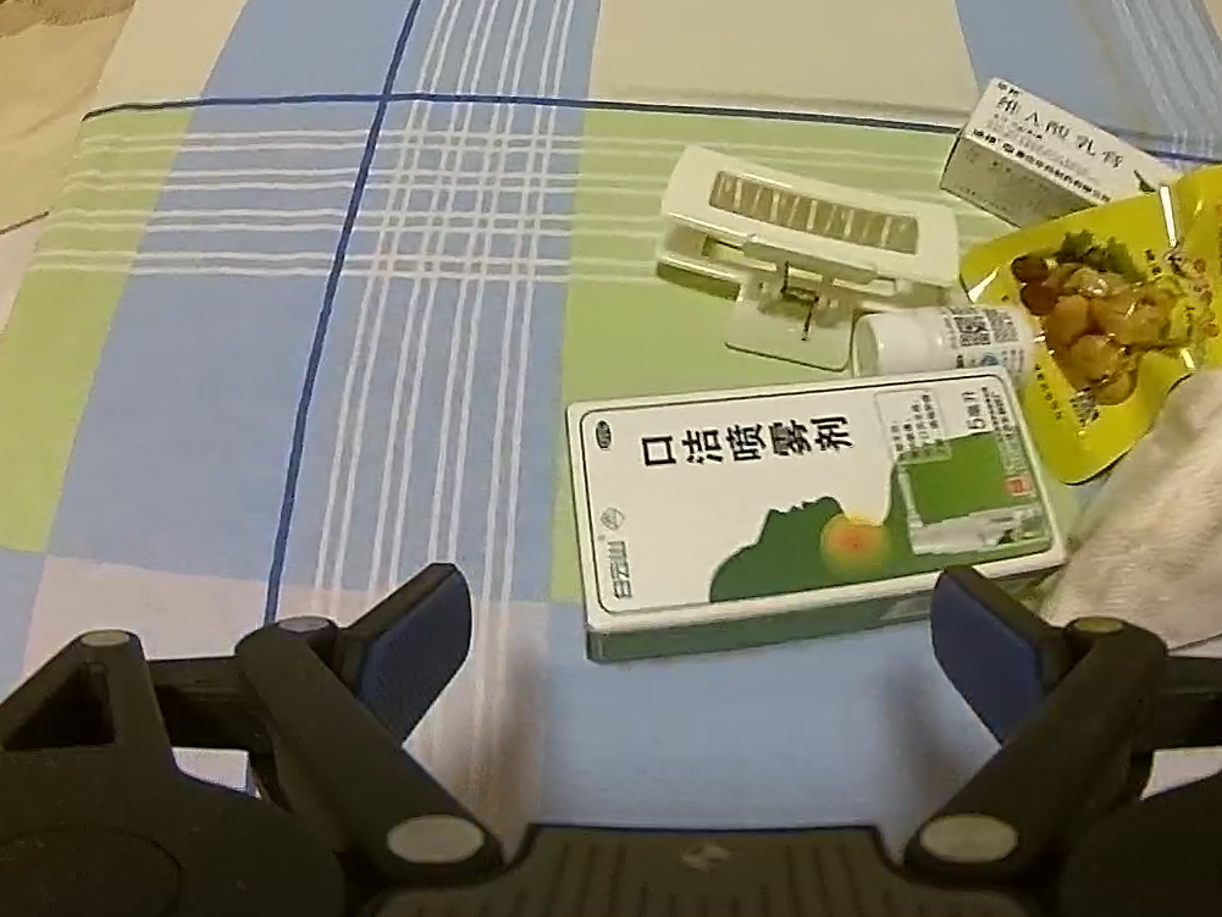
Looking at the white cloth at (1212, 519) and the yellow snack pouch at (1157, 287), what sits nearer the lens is the white cloth.
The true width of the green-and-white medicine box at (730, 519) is 0.06 m.
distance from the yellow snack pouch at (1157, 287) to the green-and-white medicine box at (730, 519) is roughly 0.15 m
